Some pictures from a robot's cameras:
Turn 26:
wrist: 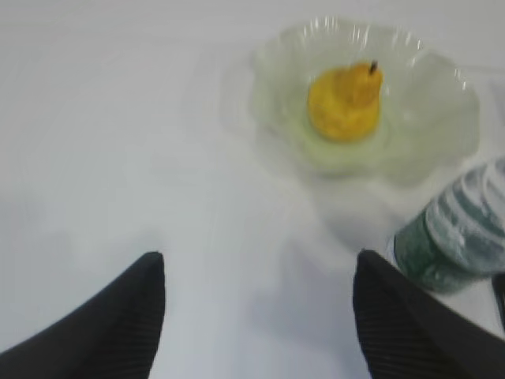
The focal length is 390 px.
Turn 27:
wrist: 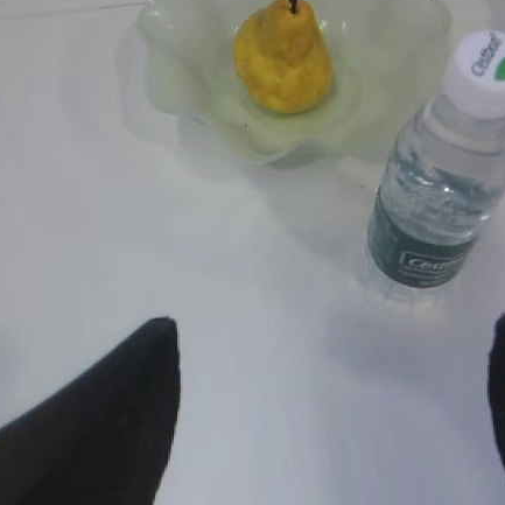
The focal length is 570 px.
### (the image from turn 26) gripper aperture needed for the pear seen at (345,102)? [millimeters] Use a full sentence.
A grasp on the pear seen at (345,102) requires a jaw opening of about 65 millimetres.

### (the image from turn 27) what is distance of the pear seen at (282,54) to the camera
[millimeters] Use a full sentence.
The z-distance from the camera to the pear seen at (282,54) is 374 millimetres.

